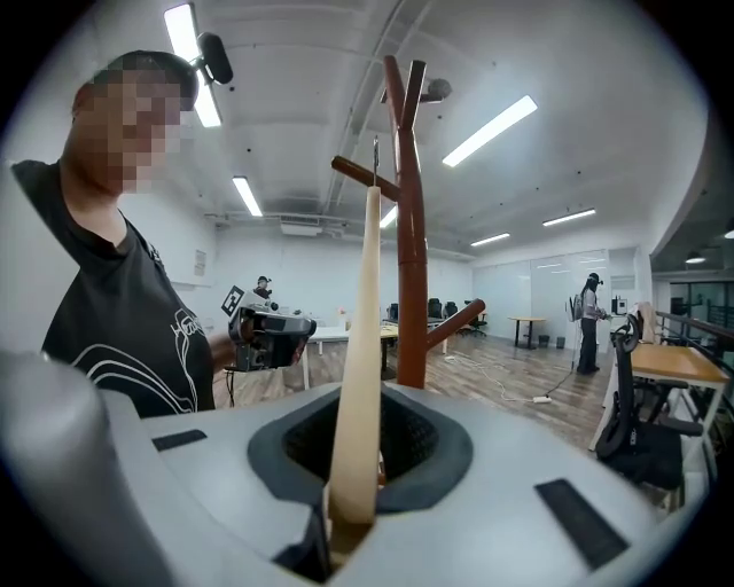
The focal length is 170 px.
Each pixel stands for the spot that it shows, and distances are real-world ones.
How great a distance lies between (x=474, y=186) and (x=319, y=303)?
4631mm

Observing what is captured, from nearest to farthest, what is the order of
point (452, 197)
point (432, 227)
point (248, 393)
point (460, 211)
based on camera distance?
point (248, 393), point (452, 197), point (460, 211), point (432, 227)

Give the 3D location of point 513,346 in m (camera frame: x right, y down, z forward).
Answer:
(3.723, 1.315, 3.561)

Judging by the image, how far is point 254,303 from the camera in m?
0.284

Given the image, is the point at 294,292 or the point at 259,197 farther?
the point at 294,292

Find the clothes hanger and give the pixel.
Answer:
(366, 345)

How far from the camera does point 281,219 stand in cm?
342.8

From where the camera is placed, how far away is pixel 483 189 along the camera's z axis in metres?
3.155

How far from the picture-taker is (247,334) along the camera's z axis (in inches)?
10.23

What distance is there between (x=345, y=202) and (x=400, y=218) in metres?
4.264

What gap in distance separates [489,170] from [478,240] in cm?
315.8

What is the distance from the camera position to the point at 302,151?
7.012 ft

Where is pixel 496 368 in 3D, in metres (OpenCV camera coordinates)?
(2.236, 1.275, 2.477)

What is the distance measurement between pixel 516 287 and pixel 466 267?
82.83 inches

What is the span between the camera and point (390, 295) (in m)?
5.019

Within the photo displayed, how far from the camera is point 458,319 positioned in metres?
0.184

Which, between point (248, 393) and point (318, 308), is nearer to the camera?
point (248, 393)

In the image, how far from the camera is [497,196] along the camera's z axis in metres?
3.301
